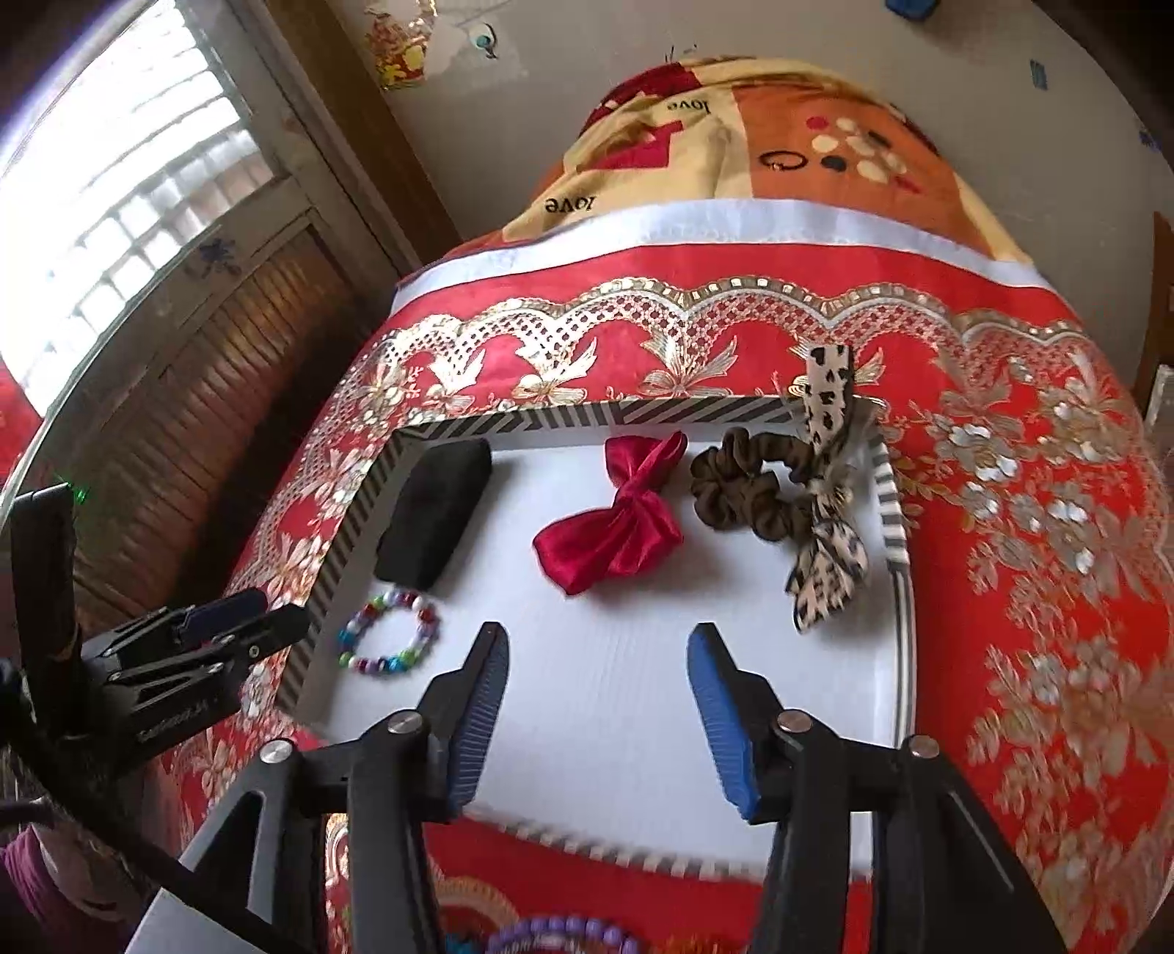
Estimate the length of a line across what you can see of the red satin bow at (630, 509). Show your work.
Physical size ≈ 10.0 cm
Edge pixels: (567, 594), (685, 436)
Apparent size = √((685 - 567)² + (594 - 436)²) = 197 px
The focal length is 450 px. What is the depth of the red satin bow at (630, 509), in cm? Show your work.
Depth = focal length · physical size / apparent size = 450 · 10.0 / 197 = 22.8 cm
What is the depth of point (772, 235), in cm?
28.5
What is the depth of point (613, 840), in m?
0.16
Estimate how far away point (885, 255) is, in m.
0.25
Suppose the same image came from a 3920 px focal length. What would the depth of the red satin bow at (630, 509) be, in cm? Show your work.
Depth = focal length · physical size / apparent size = 3920 · 10.0 / 197 = 199.0 cm
